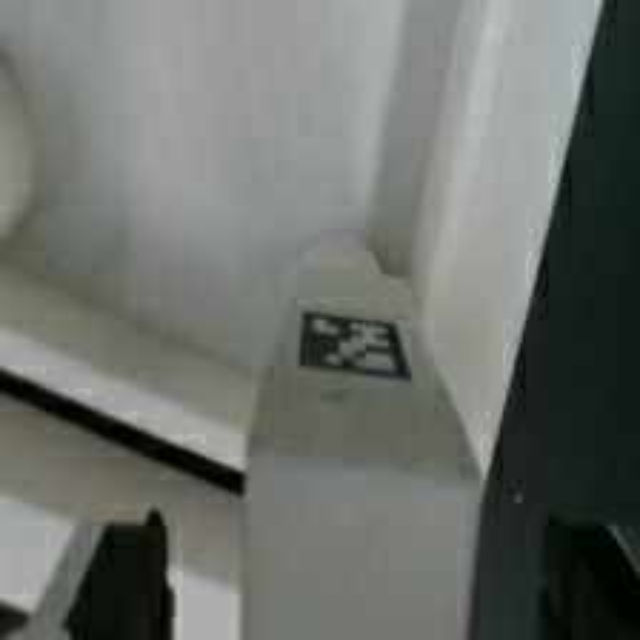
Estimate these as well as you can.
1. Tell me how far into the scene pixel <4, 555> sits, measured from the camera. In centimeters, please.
About 13.3 centimeters.
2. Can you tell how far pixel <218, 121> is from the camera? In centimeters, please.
13.9 centimeters, roughly.
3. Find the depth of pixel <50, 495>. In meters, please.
0.134 meters.
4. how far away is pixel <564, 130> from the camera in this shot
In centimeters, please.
It's 11.3 centimeters away.
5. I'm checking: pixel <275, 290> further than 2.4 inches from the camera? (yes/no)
yes
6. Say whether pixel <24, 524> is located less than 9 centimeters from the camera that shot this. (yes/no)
no
